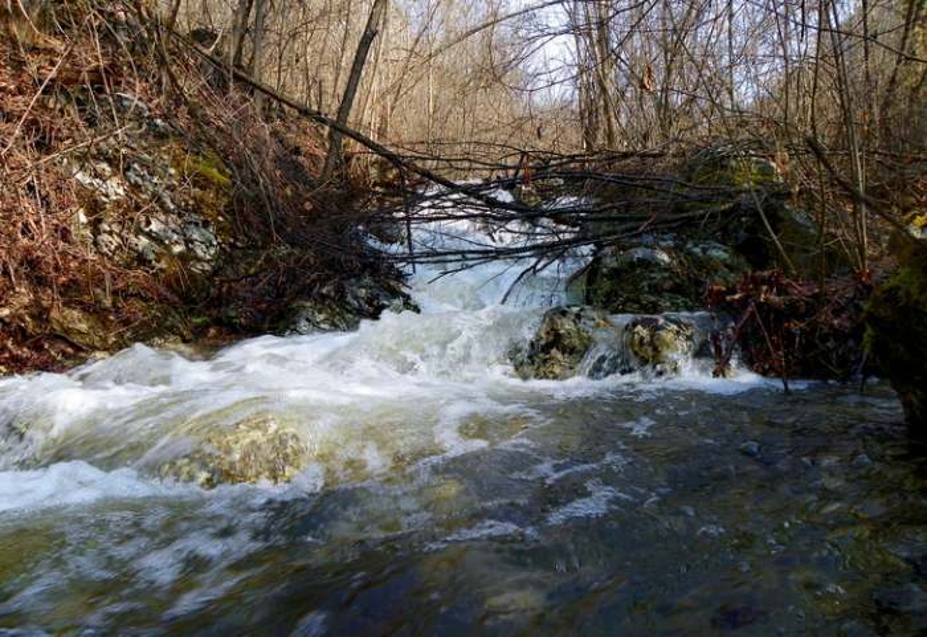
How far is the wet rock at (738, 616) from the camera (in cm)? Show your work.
Edges: (713, 616), (764, 616)
True size ≈ 13.7 cm
Size in the image = 764 - 713 = 51 px
Focal length ≈ 650 px
Depth = focal length * true size / size in the image = 650 * 13.7 / 51 = 174.6 cm
